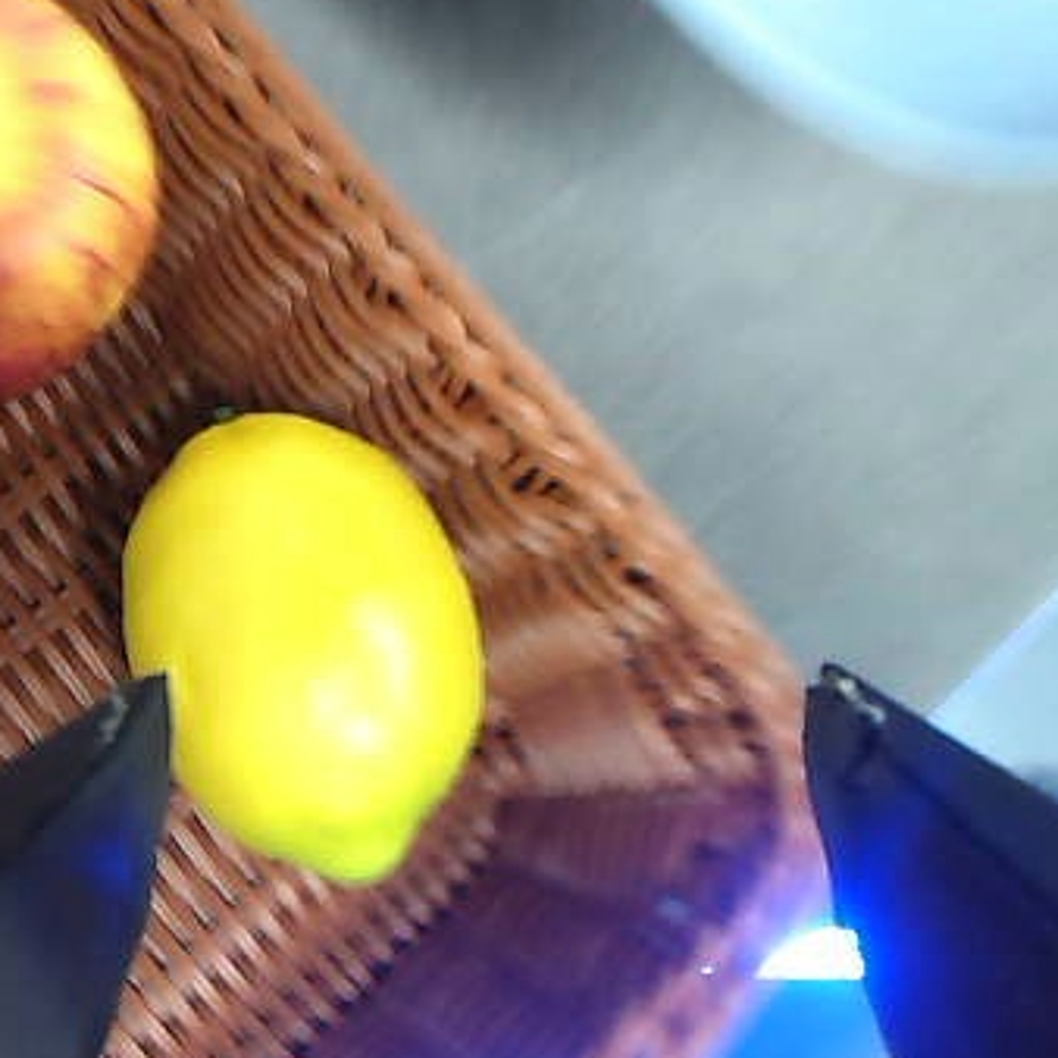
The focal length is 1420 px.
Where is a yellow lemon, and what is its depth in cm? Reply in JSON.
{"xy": [298, 608], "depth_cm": 22.2}
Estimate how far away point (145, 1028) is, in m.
0.253
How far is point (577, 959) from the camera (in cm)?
24.3
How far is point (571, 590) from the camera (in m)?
0.252
